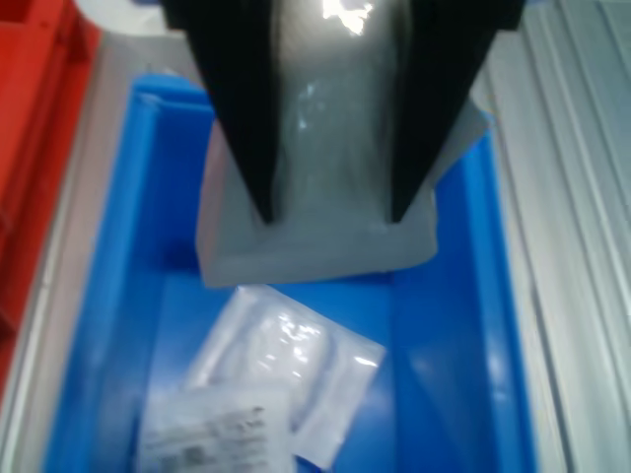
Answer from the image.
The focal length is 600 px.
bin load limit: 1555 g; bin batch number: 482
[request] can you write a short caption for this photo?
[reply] a dark two-fingered gripper holds a pale grey item above a bin with clear plastic packets in it.
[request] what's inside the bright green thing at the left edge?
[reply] it's red, not green, and i can't see anything inside it.
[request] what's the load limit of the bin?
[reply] 1555 g
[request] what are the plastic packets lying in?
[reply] they're lying at the bottom of a blue plastic bin.
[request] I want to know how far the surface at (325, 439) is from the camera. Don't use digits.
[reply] two hundred ninety-nine millimetres
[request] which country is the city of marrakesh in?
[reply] marrakesh is in morocco.
